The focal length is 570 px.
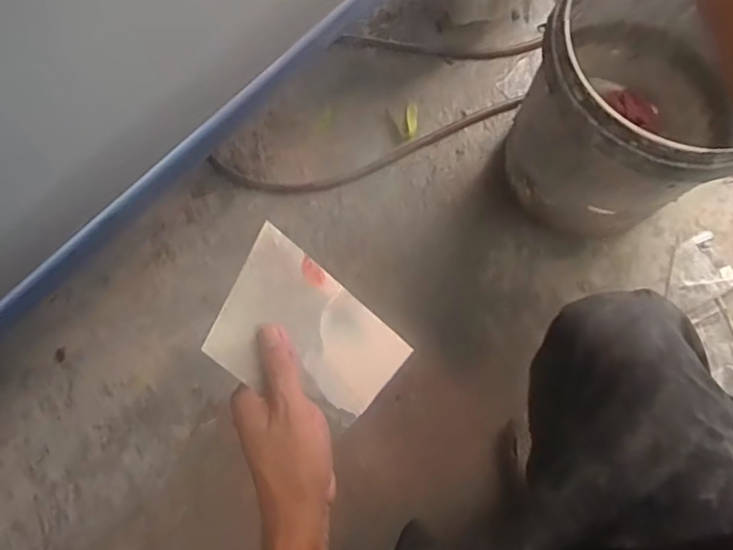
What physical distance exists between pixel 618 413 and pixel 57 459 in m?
0.74

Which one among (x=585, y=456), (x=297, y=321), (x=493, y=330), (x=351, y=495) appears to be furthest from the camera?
(x=493, y=330)

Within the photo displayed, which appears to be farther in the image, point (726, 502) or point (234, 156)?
point (234, 156)

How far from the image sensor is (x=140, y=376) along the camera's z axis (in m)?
0.85

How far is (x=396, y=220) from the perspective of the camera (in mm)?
935

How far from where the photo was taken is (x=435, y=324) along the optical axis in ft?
2.85

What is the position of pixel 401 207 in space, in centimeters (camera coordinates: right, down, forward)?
(5.7, -11.1, 93.8)

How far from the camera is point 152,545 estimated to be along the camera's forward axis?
2.500 feet

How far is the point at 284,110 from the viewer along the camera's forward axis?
0.99 meters

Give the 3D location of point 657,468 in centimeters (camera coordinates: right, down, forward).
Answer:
(23.1, 15.4, 45.3)

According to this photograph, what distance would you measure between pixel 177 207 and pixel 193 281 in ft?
0.41

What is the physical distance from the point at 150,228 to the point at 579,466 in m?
0.73

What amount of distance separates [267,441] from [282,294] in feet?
0.33

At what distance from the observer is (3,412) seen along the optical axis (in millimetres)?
829

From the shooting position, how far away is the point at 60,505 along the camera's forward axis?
2.571 ft

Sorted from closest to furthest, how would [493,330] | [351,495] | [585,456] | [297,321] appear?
[297,321] < [585,456] < [351,495] < [493,330]

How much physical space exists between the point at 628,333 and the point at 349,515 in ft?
1.49

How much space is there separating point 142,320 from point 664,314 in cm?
71.9

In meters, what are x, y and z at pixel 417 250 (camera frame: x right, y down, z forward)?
(0.082, -0.040, 0.919)

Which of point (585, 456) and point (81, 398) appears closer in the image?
point (585, 456)

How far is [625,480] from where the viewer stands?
450 millimetres

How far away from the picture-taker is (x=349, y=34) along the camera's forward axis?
1035 mm

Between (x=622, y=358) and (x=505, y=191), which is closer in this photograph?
(x=622, y=358)
